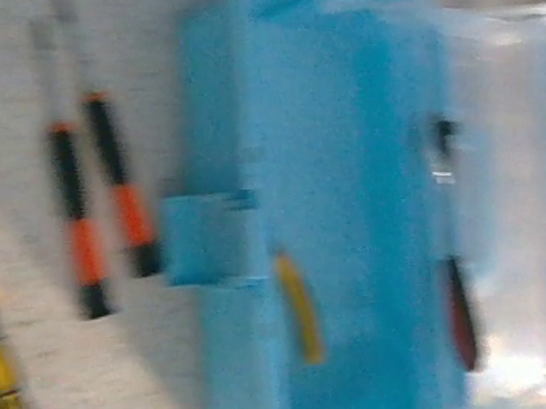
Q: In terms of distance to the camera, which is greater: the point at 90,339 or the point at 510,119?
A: the point at 510,119
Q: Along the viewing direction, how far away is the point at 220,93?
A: 0.30 m
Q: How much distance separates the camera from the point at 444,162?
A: 0.33 m
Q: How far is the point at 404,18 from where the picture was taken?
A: 0.34 m
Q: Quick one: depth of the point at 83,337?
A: 0.30 m
